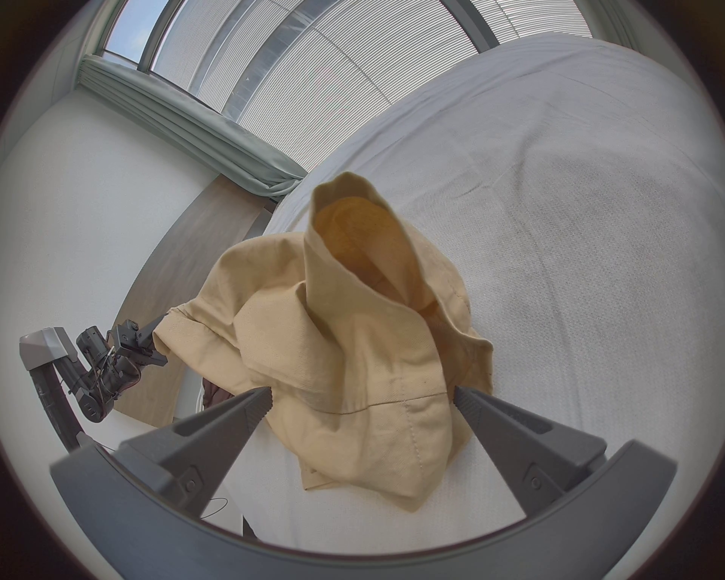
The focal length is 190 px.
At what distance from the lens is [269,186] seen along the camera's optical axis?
1125 mm

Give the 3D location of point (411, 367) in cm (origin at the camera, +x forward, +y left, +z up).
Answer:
(9.1, -2.4, -3.8)

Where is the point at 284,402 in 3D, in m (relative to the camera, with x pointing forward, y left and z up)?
(0.109, 0.049, -0.071)

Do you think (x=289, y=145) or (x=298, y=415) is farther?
(x=289, y=145)

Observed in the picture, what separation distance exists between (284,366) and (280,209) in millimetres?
1218

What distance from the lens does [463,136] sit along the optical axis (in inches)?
8.58

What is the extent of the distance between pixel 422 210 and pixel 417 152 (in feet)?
0.54

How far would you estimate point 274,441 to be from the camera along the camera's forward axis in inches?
8.08

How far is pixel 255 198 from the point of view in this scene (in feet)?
3.83

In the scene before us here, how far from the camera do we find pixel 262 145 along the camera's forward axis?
956 mm

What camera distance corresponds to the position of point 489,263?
132 mm

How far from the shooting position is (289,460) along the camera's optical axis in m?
0.17

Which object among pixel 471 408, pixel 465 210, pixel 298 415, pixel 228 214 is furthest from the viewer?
pixel 228 214

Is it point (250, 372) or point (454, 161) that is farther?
point (454, 161)

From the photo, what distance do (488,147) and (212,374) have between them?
1.371 feet

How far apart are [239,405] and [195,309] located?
23.4 centimetres

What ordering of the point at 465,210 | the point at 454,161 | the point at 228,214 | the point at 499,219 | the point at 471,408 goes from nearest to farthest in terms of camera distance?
the point at 471,408 < the point at 499,219 < the point at 465,210 < the point at 454,161 < the point at 228,214

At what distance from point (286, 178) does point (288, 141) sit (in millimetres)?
240

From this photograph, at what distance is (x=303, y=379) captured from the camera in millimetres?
102

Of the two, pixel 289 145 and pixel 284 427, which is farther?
pixel 289 145

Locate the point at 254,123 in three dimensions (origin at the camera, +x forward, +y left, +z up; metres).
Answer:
(0.879, 0.668, 1.028)

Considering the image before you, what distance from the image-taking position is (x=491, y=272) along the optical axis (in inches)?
5.03

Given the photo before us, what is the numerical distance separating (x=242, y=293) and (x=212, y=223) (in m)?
1.11
